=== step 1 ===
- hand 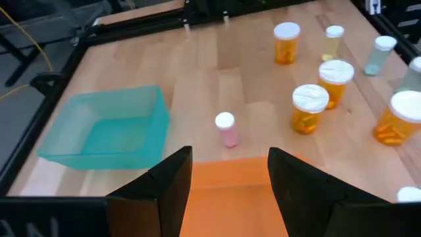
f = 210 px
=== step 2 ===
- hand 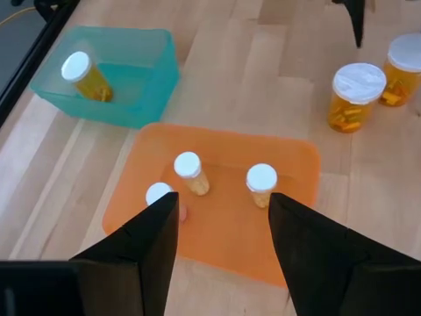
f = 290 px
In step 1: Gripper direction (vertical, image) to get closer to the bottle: up.
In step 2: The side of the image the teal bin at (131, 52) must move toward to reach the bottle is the right.
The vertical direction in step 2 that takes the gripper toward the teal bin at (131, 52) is up.
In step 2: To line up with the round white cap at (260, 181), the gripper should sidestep right.
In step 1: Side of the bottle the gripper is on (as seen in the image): left
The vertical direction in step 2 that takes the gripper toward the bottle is up.
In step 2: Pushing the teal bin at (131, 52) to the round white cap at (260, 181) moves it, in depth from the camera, closer
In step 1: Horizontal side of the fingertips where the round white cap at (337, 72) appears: right
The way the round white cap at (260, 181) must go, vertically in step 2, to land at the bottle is up.
